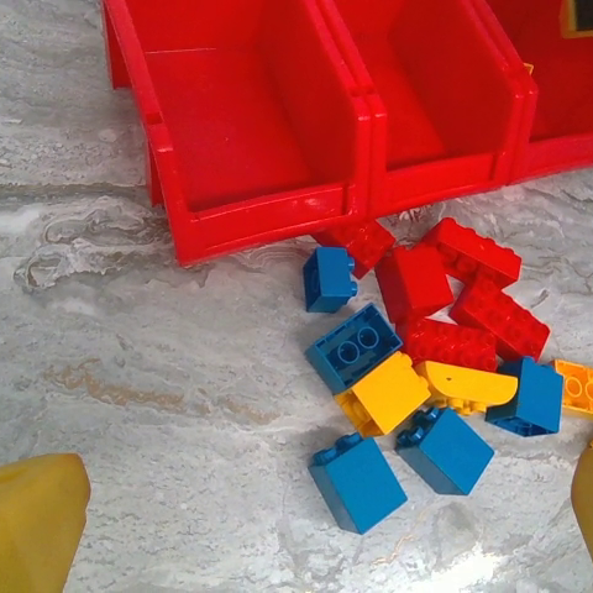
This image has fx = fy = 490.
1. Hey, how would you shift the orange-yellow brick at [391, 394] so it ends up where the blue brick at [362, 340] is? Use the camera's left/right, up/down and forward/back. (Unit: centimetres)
left 1.4 cm; up 2.8 cm; forward 2.6 cm
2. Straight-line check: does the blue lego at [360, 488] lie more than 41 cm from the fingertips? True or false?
false
